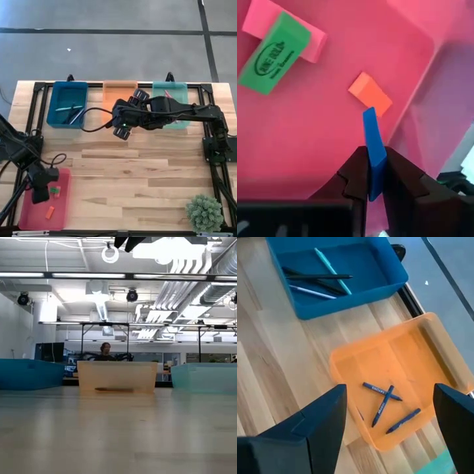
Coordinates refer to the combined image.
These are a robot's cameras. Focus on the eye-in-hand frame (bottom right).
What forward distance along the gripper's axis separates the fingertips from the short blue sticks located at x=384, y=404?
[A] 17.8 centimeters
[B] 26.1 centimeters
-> B
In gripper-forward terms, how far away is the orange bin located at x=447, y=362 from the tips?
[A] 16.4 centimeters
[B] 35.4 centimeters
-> B
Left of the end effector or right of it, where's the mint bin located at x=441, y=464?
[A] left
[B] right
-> B
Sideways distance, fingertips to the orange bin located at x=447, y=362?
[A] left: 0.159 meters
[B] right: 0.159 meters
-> B
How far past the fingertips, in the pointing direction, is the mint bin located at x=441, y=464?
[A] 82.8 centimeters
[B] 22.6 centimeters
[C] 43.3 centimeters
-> B
